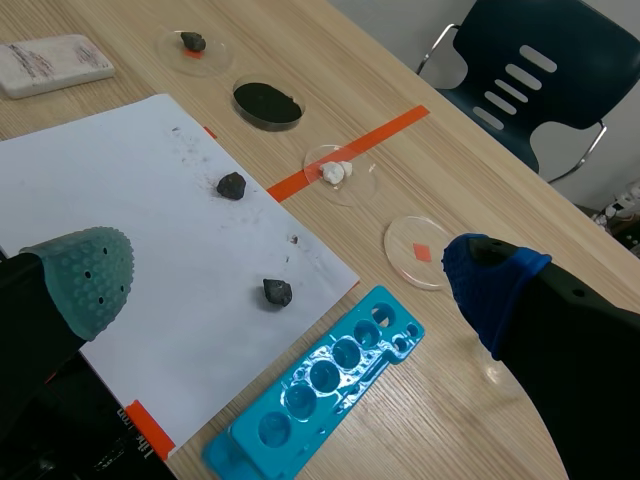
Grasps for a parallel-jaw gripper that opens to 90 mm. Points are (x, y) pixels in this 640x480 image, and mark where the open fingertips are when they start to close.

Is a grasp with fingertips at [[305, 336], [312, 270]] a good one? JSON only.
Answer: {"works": false, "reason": "misses"}

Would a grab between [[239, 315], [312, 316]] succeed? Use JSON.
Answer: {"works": false, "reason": "slips"}

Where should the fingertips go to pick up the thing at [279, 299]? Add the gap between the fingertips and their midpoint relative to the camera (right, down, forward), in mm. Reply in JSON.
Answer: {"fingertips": [[274, 319], [277, 275]], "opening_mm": 42, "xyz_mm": [-44, 52, 342]}

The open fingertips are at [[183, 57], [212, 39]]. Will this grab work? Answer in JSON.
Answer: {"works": true}

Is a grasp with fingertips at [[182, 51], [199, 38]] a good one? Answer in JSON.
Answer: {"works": true}

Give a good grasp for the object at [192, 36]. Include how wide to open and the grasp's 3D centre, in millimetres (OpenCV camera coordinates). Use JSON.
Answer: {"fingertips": [[169, 32], [214, 56]], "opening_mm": 65, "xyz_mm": [-169, -244, 489]}

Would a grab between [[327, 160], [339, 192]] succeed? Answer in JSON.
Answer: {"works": true}

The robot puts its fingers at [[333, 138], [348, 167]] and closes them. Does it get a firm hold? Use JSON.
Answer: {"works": false, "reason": "finger_hits_object"}

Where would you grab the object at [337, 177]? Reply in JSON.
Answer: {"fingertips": [[328, 160], [345, 192]]}

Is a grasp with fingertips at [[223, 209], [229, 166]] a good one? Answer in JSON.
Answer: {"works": true}

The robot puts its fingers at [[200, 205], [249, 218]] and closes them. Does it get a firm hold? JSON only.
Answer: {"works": false, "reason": "misses"}

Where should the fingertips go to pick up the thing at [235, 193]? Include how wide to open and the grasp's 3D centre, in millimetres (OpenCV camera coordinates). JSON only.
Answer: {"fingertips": [[207, 182], [254, 193]], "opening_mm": 47, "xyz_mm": [-95, -50, 389]}

